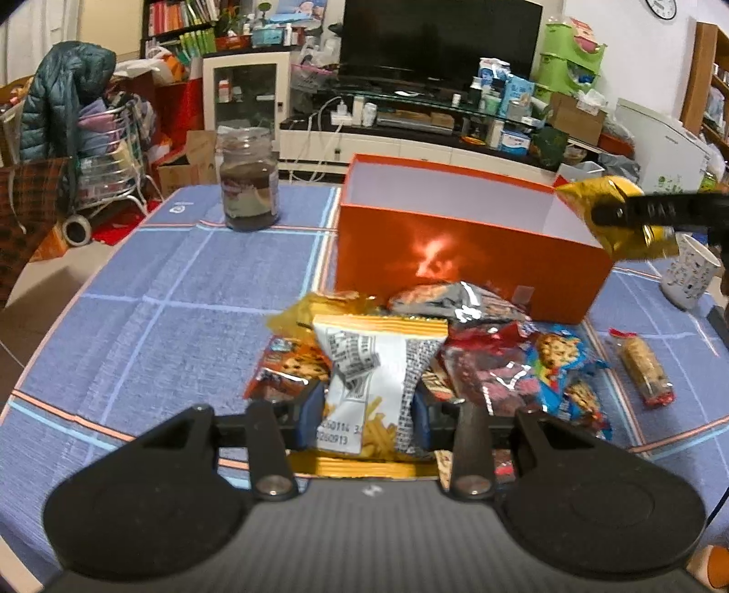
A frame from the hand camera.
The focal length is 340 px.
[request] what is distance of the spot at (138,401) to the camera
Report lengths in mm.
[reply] approx. 220 mm
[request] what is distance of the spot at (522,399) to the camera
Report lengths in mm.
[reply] approx. 210 mm
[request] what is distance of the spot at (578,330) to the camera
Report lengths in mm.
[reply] approx. 345 mm
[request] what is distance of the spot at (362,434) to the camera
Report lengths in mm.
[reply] approx. 118 mm
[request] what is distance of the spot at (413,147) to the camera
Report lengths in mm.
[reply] approx. 1446 mm
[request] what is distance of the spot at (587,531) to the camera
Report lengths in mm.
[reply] approx. 43 mm
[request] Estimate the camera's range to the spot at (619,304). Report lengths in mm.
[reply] approx. 400 mm
